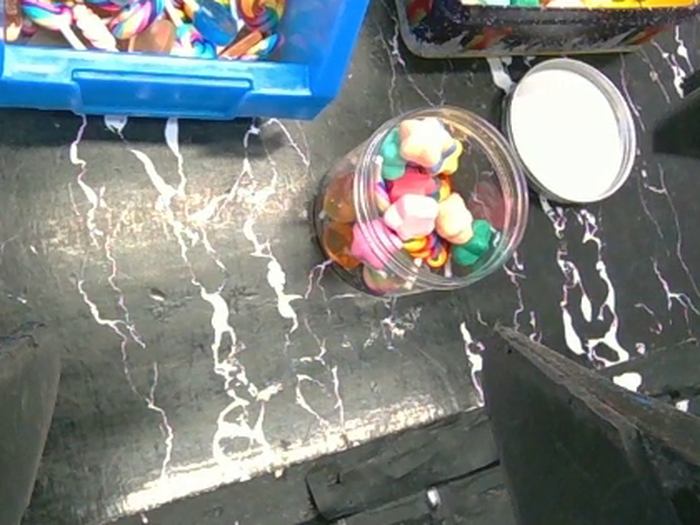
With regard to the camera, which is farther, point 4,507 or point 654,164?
point 654,164

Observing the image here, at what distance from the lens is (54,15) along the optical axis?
11.33 inches

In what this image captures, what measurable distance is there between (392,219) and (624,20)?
186 millimetres

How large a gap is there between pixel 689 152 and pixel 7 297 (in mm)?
289

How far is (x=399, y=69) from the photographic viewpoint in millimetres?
399

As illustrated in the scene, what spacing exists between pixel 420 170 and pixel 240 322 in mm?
111

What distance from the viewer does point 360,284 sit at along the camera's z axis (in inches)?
14.45

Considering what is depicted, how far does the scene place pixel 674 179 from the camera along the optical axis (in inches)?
18.20

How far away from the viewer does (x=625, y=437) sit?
0.310 feet

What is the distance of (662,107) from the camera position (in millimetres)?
468

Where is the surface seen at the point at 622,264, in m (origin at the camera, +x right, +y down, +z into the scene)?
(0.158, 0.001, 0.437)

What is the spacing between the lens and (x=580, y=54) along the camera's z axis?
17.60 inches

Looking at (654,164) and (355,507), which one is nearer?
(355,507)

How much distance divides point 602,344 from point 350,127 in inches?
7.44

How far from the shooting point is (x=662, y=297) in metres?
0.445

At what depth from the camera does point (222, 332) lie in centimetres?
33.9

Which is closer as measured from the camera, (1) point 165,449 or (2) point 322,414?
(1) point 165,449

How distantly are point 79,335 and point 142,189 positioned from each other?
0.075 meters

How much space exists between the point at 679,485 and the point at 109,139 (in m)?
0.302

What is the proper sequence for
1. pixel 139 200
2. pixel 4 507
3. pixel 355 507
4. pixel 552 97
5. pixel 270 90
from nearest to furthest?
pixel 4 507, pixel 270 90, pixel 139 200, pixel 355 507, pixel 552 97

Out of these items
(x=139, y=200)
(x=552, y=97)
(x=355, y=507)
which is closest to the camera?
(x=139, y=200)

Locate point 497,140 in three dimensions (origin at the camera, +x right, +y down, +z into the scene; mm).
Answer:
(68, -57, 345)

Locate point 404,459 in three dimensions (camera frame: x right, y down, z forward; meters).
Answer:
(0.027, 0.099, 0.369)
